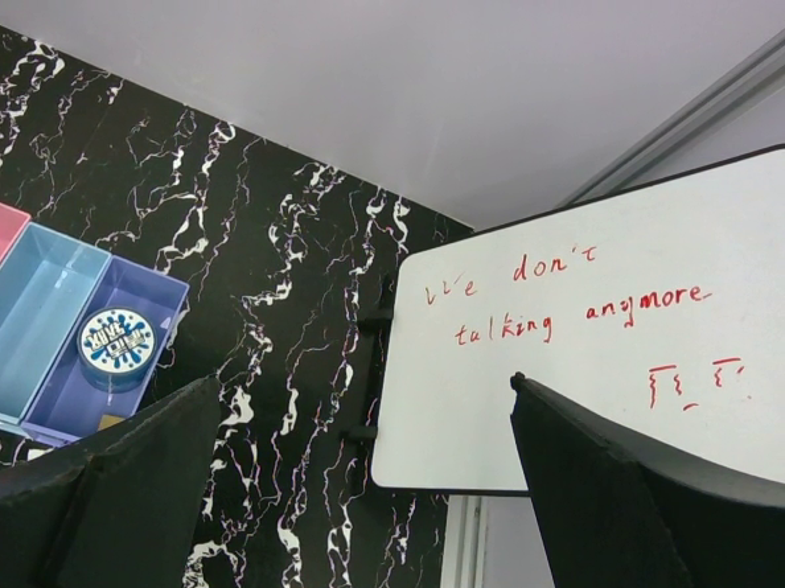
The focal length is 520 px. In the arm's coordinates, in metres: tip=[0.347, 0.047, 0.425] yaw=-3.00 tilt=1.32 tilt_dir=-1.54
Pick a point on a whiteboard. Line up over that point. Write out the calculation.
Whiteboard: at (683, 254)
Spot straight below the gripper: (203, 509)
Gap right in the image ≈ 0.348 m
Gap up in the image ≈ 0.194 m
Image right, in the arm's axes = (cos(yaw), sin(yaw)) = (cos(-3.00), sin(-3.00)) = (-0.990, -0.141)
Image up, in the arm's axes = (-sin(yaw), cos(yaw)) = (0.141, -0.990)
Move = gap right * image right + gap up * image up = 0.348 * (-0.990, -0.141) + 0.194 * (0.141, -0.990) = (-0.317, -0.241) m
Target = tip + move = (0.347, 0.047) + (-0.317, -0.241) = (0.030, -0.194) m
Distance to move = sqrt((-0.317)^2 + (-0.241)^2) = 0.398 m
Lined up before the move (within 0.02 m)? 0.398 >= 0.02, so no
